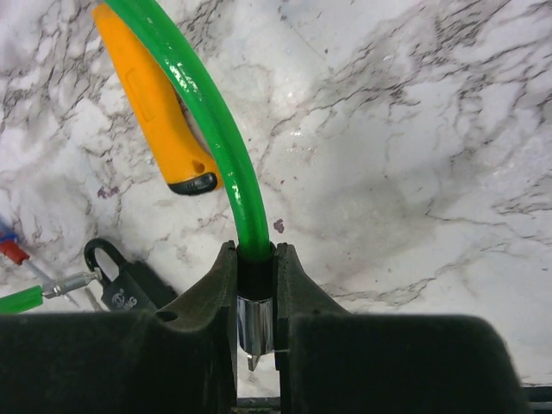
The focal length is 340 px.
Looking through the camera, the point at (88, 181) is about 27.1 cm away.
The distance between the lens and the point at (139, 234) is 27.0 cm.
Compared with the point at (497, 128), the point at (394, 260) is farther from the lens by 4.2 cm.
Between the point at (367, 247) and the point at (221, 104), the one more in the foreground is the point at (221, 104).
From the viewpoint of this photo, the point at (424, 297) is 20.2 cm away.
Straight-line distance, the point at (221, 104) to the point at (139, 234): 18.8 cm.
